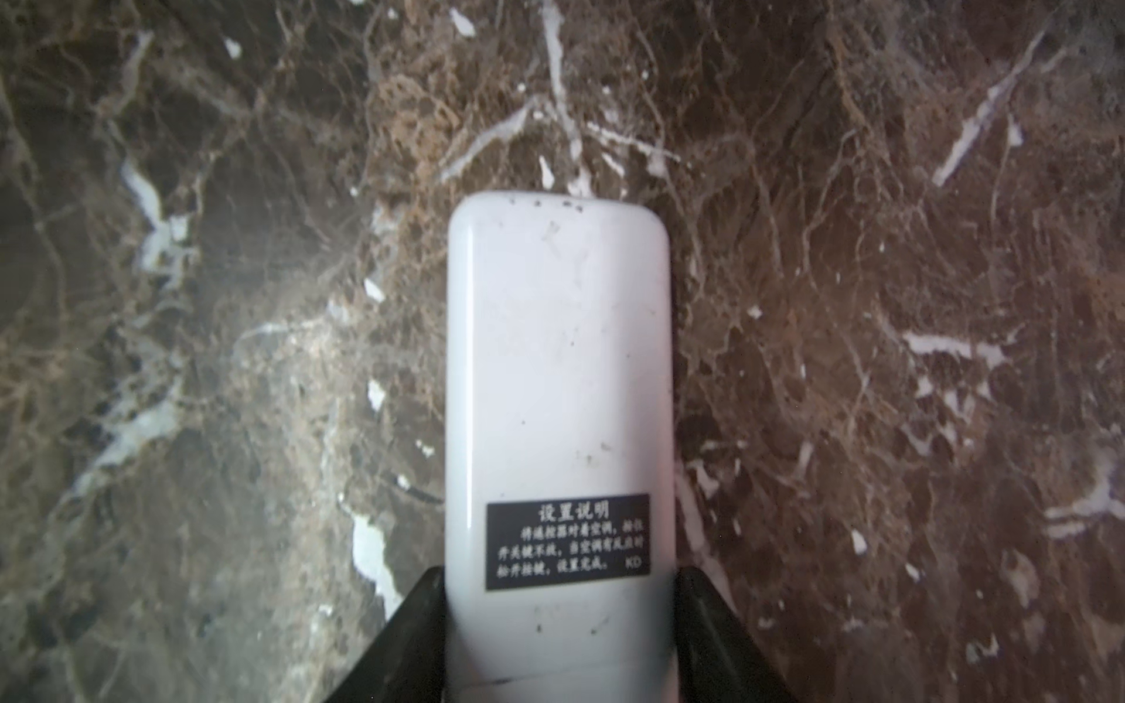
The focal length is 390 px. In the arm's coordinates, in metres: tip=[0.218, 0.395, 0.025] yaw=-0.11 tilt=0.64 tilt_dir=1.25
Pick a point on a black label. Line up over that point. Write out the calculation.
Black label: at (572, 540)
Going straight down, the gripper lands at: (553, 590)
Error right in the image ≈ 0.003 m
Error up in the image ≈ 0.013 m
Image right, in the arm's axes = (cos(yaw), sin(yaw)) = (cos(-0.11), sin(-0.11)) = (0.994, -0.110)
Image up, in the arm's axes = (-sin(yaw), cos(yaw)) = (0.110, 0.994)
Move = error right × image right + error up × image up = 0.003 × (0.994, -0.110) + 0.013 × (0.110, 0.994) = (0.004, 0.013) m
New position = tip + move = (0.218, 0.395) + (0.004, 0.013) = (0.222, 0.408) m
Distance to move = √(0.004² + 0.013²) = 0.014 m
Lined up already (within 0.02 m)? 0.014 < 0.02, so yes
